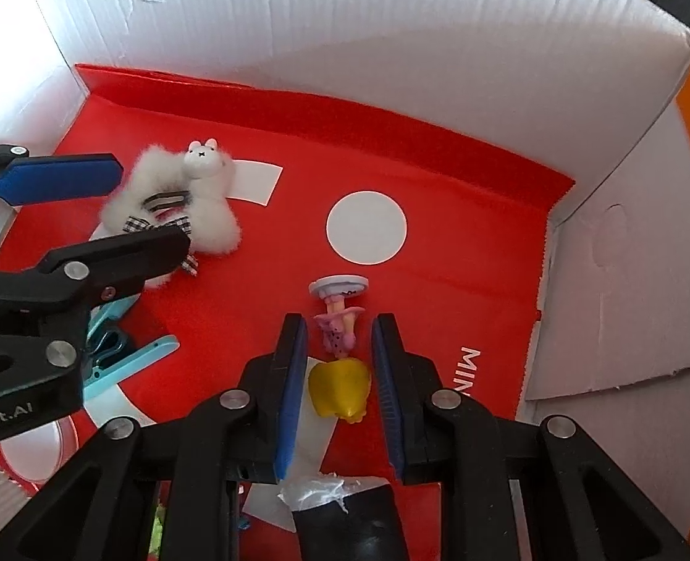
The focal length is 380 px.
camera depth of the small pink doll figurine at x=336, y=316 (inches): 4.9
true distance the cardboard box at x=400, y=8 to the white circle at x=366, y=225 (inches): 3.3
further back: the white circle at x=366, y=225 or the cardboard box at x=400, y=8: white circle
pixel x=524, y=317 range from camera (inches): 5.5
